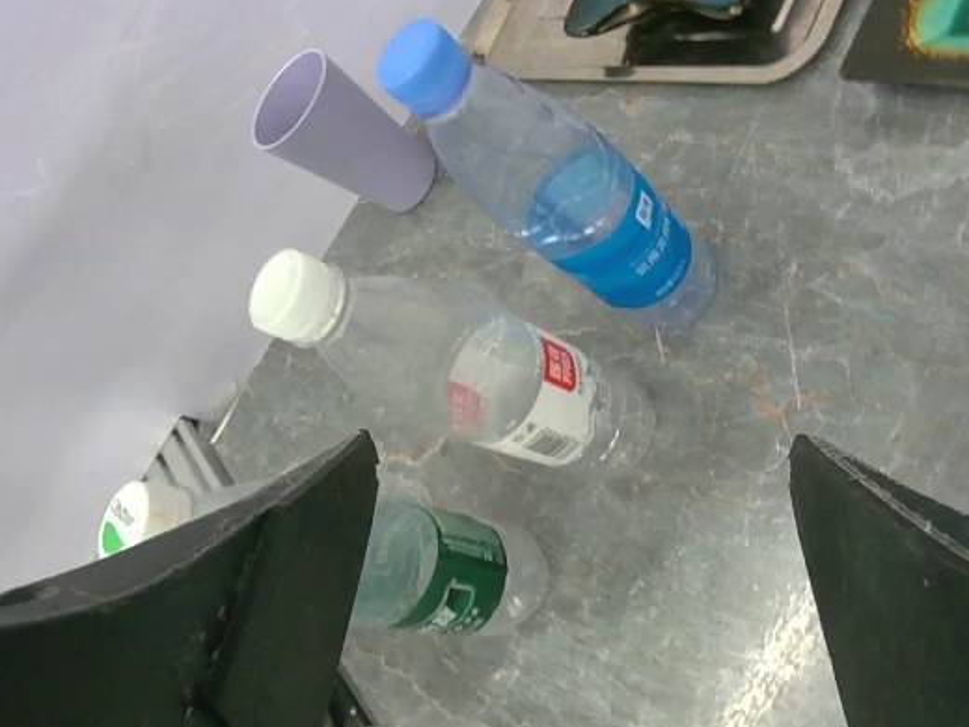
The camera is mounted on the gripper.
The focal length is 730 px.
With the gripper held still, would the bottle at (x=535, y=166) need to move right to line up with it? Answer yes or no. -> yes
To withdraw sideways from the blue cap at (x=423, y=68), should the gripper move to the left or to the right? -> right
